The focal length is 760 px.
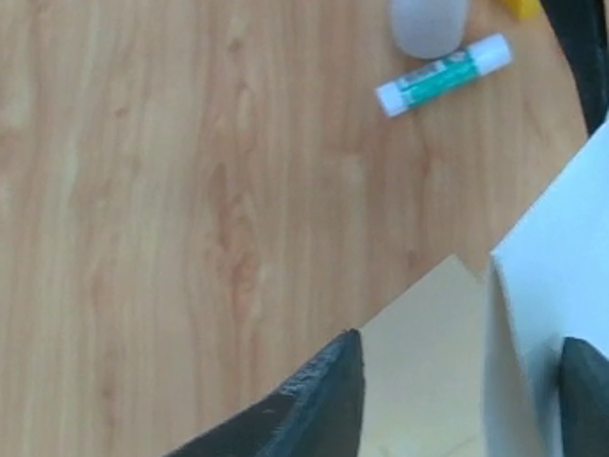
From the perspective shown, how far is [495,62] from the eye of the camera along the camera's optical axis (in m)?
0.45

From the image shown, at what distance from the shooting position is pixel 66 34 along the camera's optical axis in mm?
549

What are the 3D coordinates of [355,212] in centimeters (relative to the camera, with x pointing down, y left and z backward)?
(-0.9, -3.2, -46.0)

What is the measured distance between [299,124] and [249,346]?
0.456ft

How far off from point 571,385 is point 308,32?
0.41m

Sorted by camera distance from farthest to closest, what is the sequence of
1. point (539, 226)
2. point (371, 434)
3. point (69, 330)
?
point (69, 330) → point (371, 434) → point (539, 226)

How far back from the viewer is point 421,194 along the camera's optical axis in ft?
1.48

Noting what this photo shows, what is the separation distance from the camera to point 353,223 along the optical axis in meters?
0.46

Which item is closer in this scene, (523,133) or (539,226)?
(539,226)

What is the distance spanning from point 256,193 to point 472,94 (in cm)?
14.4

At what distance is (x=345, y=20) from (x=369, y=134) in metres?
0.08

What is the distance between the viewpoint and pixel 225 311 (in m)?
0.47

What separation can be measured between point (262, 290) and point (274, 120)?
0.11 meters

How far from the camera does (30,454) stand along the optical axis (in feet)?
1.56

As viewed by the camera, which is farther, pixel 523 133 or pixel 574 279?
pixel 523 133

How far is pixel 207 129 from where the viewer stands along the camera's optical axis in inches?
19.77

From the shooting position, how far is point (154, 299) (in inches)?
18.94

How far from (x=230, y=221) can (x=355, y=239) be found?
7.8cm

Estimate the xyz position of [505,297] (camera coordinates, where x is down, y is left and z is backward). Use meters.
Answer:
(0.012, -0.035, -0.130)

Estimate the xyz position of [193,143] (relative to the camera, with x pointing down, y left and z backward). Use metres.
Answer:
(-0.052, 0.066, -0.502)

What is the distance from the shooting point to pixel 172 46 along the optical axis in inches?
20.68

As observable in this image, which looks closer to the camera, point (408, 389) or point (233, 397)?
point (408, 389)

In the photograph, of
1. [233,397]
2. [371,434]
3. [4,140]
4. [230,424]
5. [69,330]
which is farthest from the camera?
[4,140]
